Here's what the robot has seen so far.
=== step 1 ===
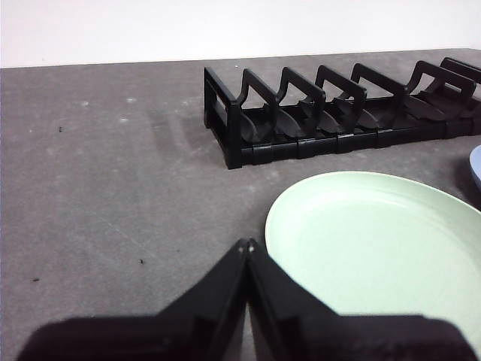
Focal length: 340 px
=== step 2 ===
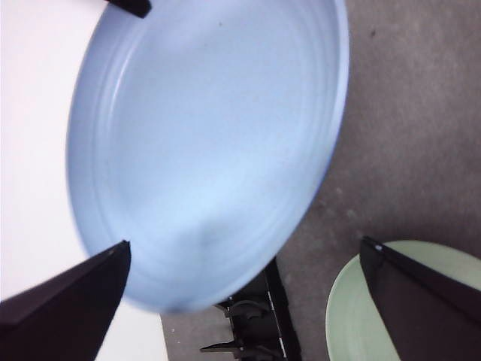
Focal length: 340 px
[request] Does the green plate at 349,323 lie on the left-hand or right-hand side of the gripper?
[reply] right
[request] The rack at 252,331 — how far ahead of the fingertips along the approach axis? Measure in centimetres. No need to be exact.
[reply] 25 cm
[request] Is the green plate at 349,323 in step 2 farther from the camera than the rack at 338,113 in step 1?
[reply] no
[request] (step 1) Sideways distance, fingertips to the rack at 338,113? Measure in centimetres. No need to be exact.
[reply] right by 13 cm
